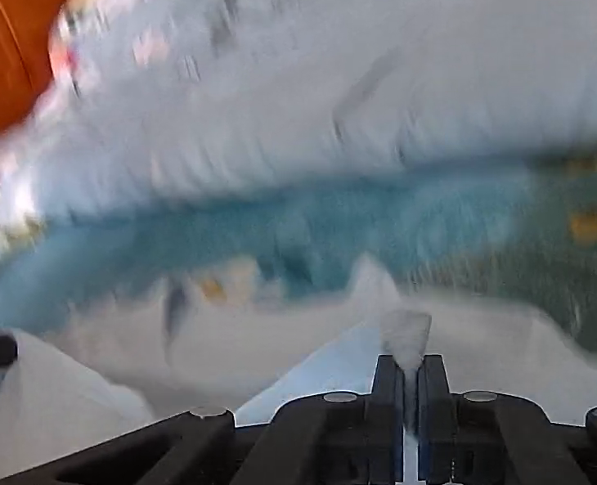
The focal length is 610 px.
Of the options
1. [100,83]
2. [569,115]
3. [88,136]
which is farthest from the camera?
[100,83]

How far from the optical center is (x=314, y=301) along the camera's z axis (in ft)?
1.12

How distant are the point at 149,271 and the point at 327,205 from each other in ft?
0.52

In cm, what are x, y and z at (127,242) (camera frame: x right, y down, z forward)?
(-16.0, 0.1, 55.6)

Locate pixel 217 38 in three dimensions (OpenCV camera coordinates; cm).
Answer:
(-14.0, -33.0, 95.7)

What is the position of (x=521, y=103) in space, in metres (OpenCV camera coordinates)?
(0.135, -0.086, 0.349)

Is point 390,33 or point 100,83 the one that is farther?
point 100,83

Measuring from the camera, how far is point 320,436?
0.09 m

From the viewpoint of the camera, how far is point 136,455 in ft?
0.27

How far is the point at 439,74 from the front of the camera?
0.42 metres

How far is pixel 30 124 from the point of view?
952 millimetres

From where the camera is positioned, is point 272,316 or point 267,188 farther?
point 267,188

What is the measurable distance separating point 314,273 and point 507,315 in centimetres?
13.9

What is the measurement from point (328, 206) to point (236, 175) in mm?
102

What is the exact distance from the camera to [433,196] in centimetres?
38.1

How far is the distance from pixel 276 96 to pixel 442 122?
19.0cm

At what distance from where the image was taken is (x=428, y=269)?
322mm

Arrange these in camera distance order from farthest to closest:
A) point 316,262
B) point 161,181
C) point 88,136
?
point 88,136
point 161,181
point 316,262

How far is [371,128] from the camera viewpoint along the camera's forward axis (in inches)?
16.47

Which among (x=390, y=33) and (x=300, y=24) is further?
(x=300, y=24)

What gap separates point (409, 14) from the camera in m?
0.60

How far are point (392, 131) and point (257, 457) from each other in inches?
13.80

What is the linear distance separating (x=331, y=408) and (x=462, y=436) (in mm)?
22
